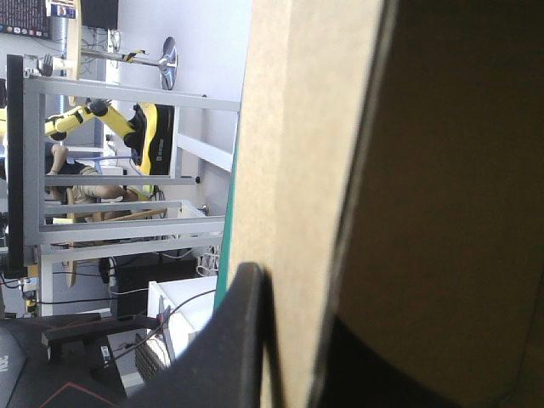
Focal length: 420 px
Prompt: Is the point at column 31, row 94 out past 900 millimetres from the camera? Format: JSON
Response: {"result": true}

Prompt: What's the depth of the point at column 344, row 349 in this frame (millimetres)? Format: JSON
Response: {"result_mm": 74}

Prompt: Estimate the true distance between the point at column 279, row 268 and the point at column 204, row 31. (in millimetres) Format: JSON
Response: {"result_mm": 2462}

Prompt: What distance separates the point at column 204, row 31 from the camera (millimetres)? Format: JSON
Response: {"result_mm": 2371}

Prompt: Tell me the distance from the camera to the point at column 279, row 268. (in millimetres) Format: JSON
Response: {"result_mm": 97}

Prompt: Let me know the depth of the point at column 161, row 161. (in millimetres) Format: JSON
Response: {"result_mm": 2468}

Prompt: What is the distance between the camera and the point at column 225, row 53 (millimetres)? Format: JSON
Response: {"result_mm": 2195}

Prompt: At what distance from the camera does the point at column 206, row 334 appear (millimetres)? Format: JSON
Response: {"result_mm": 81}

